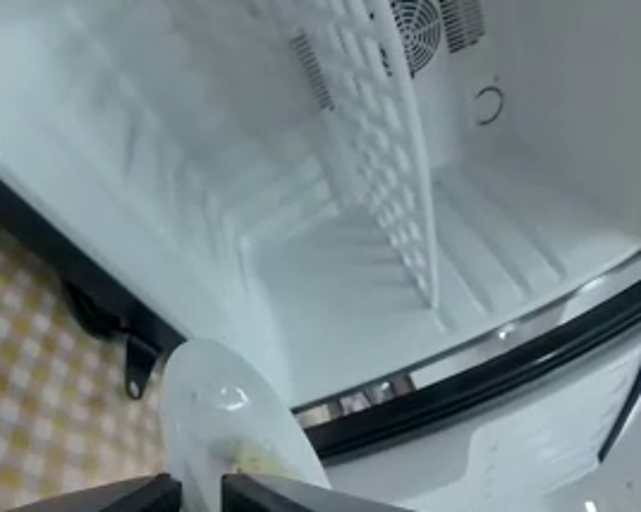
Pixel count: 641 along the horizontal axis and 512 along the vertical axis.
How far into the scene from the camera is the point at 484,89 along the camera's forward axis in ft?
1.350

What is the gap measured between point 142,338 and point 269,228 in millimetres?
263

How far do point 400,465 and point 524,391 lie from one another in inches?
5.08

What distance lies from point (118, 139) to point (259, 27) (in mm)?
166

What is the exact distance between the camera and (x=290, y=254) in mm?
448

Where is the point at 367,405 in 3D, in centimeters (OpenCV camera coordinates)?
(5.0, 14.1, 34.3)

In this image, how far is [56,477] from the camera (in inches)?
4.74

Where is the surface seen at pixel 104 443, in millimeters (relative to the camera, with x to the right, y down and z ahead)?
(-116, 108, 162)

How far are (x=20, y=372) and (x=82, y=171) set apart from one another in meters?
0.111

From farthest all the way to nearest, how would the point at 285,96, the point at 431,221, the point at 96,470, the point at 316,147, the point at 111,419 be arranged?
the point at 316,147
the point at 285,96
the point at 431,221
the point at 111,419
the point at 96,470

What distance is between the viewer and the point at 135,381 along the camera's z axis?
0.623 ft

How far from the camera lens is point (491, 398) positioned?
1.021 ft

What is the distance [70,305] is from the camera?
18.5 cm

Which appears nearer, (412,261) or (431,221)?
(431,221)

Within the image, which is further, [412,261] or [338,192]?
[338,192]

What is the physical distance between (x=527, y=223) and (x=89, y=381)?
41.9cm

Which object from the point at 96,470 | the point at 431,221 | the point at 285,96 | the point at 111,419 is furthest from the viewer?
the point at 285,96

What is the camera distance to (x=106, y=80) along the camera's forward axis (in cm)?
24.1

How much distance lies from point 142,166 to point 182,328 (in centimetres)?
12.6

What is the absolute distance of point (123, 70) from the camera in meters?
0.267

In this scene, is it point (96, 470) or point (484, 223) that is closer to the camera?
point (96, 470)

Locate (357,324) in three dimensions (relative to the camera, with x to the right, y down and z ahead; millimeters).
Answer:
(38, 67, 367)

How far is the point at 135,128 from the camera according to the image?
259 mm
